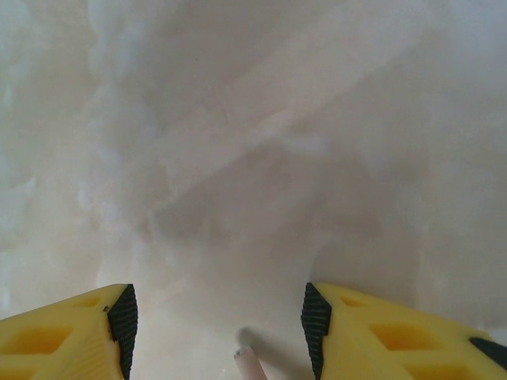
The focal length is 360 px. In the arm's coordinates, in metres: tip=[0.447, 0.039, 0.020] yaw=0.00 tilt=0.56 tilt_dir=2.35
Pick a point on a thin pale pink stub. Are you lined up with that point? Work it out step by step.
Thin pale pink stub: at (249, 363)
Where the gripper would land: (235, 287)
Offset right in the picture ≈ 0.004 m
Offset up in the picture ≈ -0.022 m
Picture right, in the arm's axes = (cos(yaw), sin(yaw)) = (cos(0.00), sin(0.00)) = (1.000, 0.000)
Picture up, in the arm's axes = (-sin(yaw), cos(yaw)) = (0.000, 1.000)
Move = offset right × picture right + offset up × picture up = 0.004 × (1.000, 0.000) + (-0.022) × (0.000, 1.000) = (0.004, -0.022) m
New position = tip + move = (0.447, 0.039) + (0.004, -0.022) = (0.451, 0.017) m
Distance to move = √(0.004² + (-0.022)²) = 0.022 m
Lined up (within 0.02 m)? 0.022 ≥ 0.02, so no
